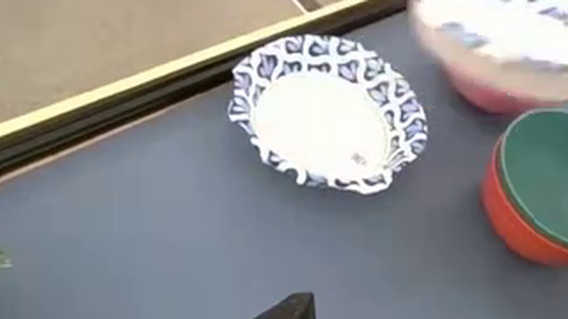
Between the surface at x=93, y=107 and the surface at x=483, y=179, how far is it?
375mm

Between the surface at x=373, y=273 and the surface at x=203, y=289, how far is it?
143mm

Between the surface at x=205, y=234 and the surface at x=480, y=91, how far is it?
328mm

